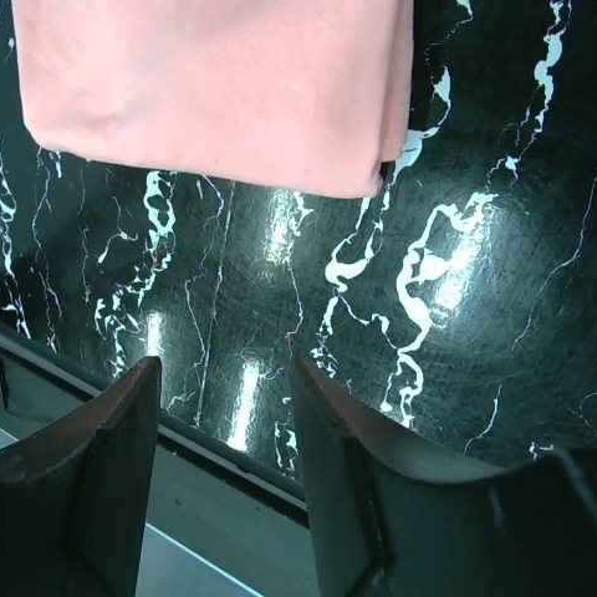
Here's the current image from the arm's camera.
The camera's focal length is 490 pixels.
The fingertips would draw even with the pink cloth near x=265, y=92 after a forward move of 5.7 inches.
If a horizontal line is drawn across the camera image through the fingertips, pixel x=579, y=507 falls below it.
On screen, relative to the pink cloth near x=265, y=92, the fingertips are lower.
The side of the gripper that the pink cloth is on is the right.
